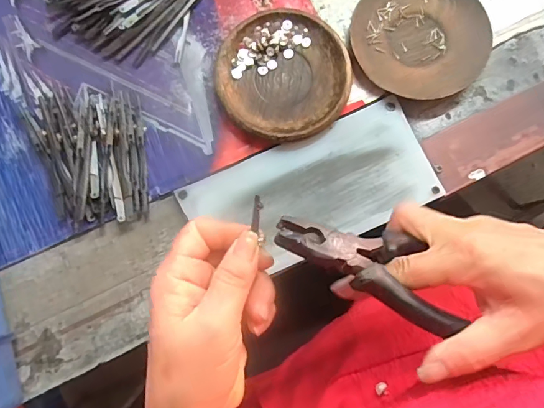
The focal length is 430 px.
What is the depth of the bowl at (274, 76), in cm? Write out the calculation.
Opposite edges: (213, 75), (353, 75)
Real size ≈ 11.8 cm
Size in the image = 353 - 213 = 140 px
Depth = focal length * real size / size in the image = 430 * 11.8 / 140 = 36.2 cm
